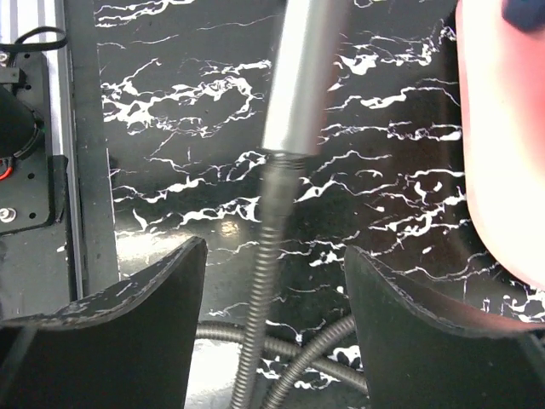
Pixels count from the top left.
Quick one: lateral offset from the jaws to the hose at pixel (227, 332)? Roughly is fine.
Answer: Left: 4 cm.
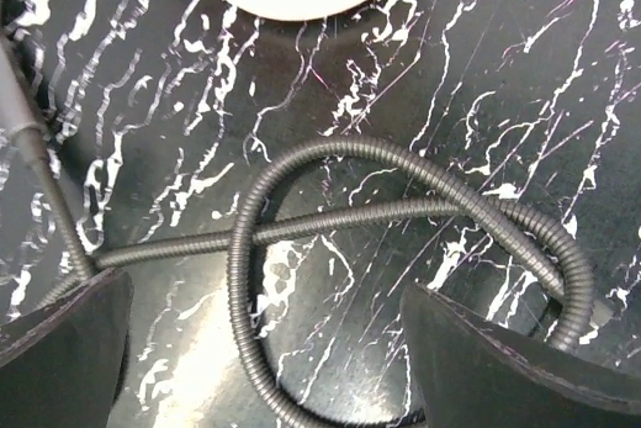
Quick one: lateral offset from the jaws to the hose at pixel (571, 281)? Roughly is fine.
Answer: Right: 16 cm.
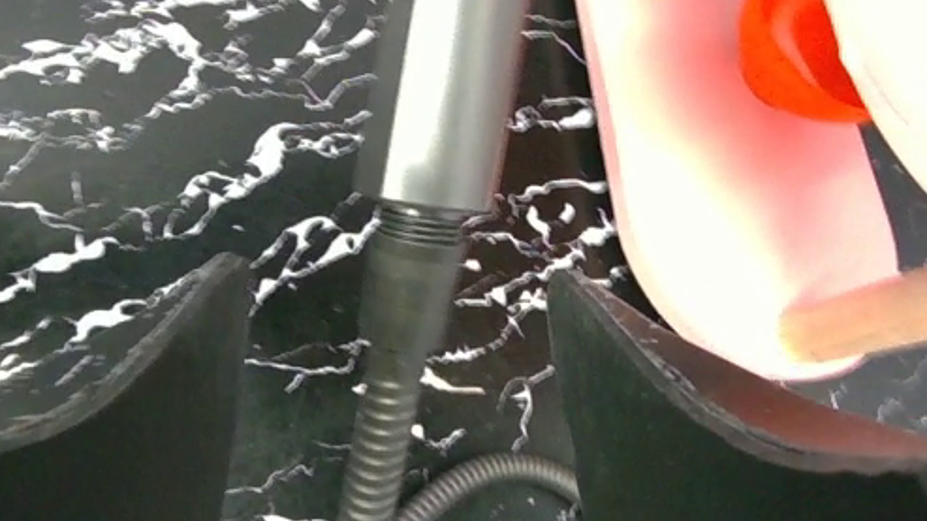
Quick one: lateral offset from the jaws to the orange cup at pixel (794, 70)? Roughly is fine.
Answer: Right: 21 cm.
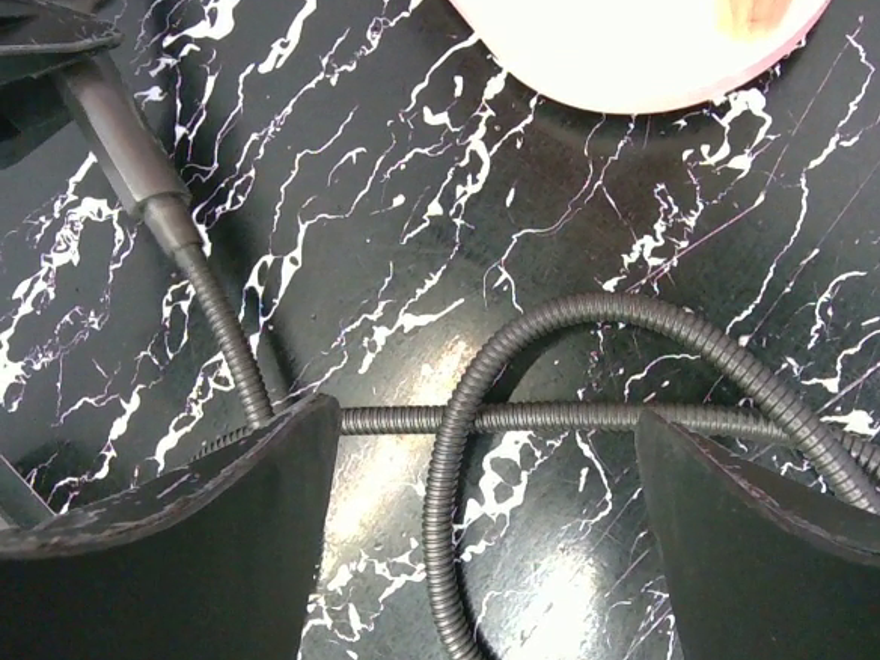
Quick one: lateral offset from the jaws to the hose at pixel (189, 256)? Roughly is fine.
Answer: Left: 15 cm.
